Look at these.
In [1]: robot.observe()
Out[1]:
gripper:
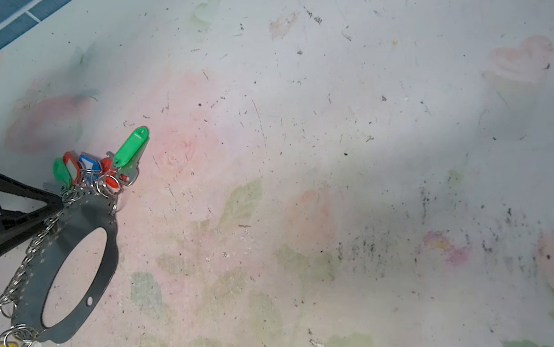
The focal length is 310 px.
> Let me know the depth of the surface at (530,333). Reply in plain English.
Estimated at 16.4 centimeters.
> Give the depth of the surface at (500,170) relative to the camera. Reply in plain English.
Somewhere near 20.2 centimeters.
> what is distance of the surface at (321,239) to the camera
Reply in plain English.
Somewhere near 22.8 centimeters.
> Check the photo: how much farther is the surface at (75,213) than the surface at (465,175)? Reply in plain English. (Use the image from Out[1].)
About 12.0 centimeters further away.
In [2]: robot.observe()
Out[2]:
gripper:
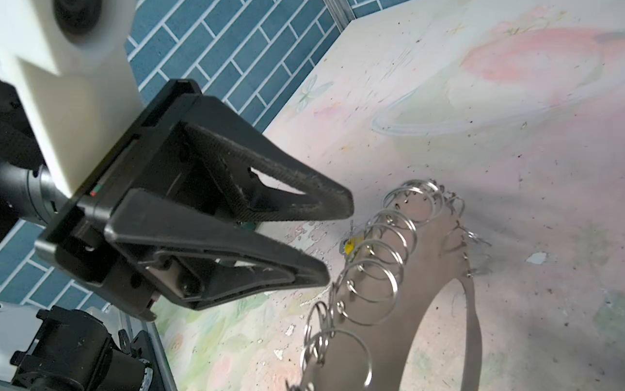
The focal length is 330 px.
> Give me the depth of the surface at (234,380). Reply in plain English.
Around 33.0 centimeters.
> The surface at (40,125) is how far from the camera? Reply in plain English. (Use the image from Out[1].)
Close to 42.5 centimeters.
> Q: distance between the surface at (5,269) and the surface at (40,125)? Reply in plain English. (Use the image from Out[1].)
Close to 17.8 centimeters.
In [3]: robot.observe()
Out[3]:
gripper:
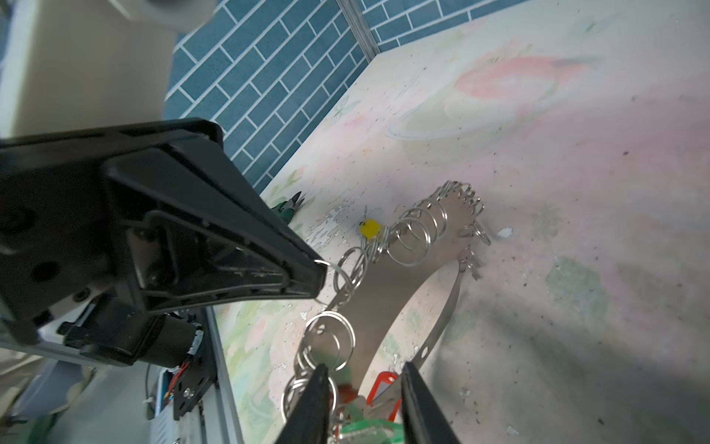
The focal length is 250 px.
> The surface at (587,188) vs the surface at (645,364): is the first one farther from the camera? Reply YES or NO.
YES
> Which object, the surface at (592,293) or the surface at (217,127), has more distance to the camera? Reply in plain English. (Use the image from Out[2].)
The surface at (592,293) is more distant.
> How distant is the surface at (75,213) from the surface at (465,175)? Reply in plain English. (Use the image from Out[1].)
The distance is about 36.4 centimeters.
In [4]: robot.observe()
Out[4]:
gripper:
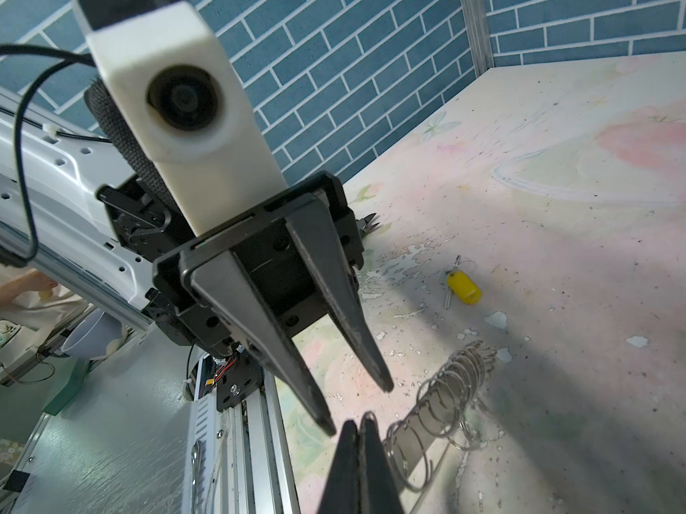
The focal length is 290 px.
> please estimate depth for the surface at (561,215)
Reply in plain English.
It's about 32.1 centimeters away.
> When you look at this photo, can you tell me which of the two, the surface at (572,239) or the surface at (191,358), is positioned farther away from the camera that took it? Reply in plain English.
The more distant is the surface at (191,358).
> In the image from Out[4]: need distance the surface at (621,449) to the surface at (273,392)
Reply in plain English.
Estimated: 33.7 centimeters.
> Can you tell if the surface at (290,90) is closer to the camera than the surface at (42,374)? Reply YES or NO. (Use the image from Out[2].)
NO
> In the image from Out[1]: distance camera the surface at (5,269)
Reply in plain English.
Approximately 35.6 centimeters.
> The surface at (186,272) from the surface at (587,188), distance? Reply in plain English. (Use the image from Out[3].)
About 28.1 centimeters, straight-line.
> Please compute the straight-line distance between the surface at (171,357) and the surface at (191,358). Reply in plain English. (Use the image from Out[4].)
About 7.2 centimeters apart.
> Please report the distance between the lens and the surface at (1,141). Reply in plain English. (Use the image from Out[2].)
Depth: 13.5 centimeters.
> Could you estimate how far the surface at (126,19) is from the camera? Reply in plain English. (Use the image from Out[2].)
The surface at (126,19) sits about 9.2 centimeters away.
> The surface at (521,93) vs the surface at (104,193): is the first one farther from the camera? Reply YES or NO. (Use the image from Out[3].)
YES
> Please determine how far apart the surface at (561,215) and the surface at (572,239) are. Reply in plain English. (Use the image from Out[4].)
~3.8 centimeters
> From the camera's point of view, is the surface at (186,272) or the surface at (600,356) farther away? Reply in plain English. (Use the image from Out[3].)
I think the surface at (600,356).
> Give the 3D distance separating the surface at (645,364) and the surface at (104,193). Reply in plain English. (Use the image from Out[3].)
About 25.7 centimeters, straight-line.
